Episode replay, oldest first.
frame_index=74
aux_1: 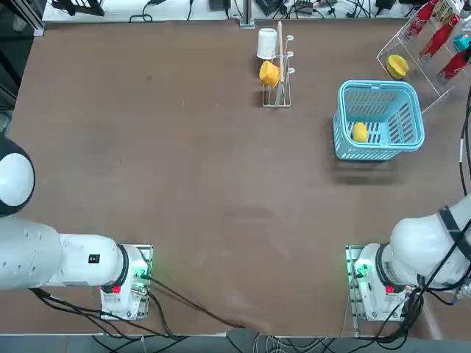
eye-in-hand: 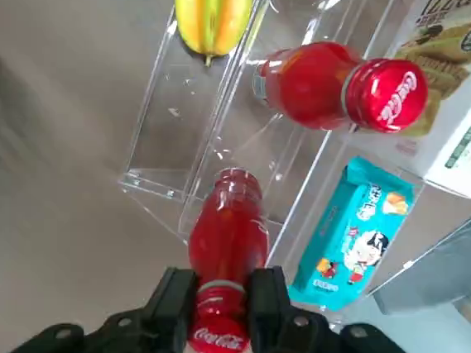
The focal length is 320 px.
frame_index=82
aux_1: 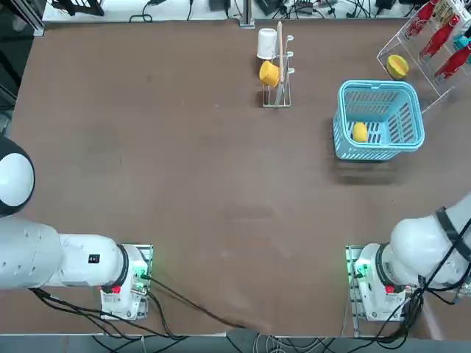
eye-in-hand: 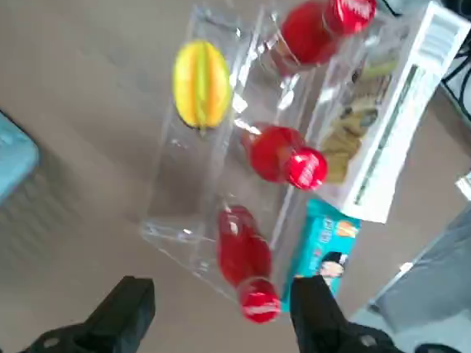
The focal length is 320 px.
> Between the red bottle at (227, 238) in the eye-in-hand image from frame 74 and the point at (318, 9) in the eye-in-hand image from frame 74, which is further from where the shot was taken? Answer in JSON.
{"estimate": "point at (318, 9) in the eye-in-hand image from frame 74"}
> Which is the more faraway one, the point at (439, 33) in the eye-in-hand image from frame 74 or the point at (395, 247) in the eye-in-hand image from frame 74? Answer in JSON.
{"estimate": "point at (395, 247) in the eye-in-hand image from frame 74"}
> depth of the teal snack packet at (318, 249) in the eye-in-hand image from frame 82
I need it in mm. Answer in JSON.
{"estimate_mm": 301}
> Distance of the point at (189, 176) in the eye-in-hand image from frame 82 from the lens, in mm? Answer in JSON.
{"estimate_mm": 461}
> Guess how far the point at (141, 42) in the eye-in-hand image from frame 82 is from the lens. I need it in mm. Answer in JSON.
{"estimate_mm": 422}
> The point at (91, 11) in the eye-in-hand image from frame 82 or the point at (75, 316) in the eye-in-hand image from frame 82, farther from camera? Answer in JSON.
{"estimate": "point at (75, 316) in the eye-in-hand image from frame 82"}
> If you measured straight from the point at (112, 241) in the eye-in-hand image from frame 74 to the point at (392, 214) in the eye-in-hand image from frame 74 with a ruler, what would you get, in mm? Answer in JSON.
{"estimate_mm": 327}
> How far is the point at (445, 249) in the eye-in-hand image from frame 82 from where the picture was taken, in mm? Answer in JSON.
{"estimate_mm": 884}
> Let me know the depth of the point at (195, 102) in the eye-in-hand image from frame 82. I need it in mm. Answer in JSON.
{"estimate_mm": 389}
